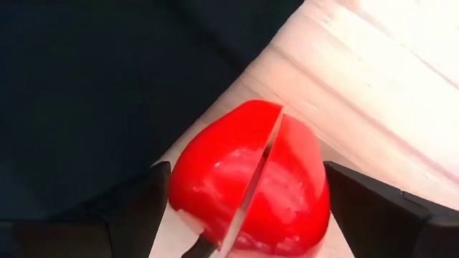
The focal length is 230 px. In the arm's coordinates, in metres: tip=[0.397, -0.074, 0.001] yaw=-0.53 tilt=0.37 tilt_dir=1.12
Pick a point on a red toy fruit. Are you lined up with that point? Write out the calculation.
Red toy fruit: pixel (247, 180)
Spot straight below the gripper: (250, 169)
Error right in the image ≈ -0.004 m
Error up in the image ≈ 0.002 m
Image right, in the arm's axes = (cos(yaw), sin(yaw)) = (cos(-0.53), sin(-0.53)) = (0.863, -0.506)
Image up, in the arm's axes = (-sin(yaw), cos(yaw)) = (0.506, 0.863)
Move = error right × image right + error up × image up = -0.004 × (0.863, -0.506) + 0.002 × (0.506, 0.863) = (-0.002, 0.004) m
Target = tip + move = (0.397, -0.074) + (-0.002, 0.004) = (0.395, -0.070) m
Distance to move = √((-0.002)² + 0.004²) = 0.004 m
Lined up (within 0.02 m)? 0.004 < 0.02, so yes
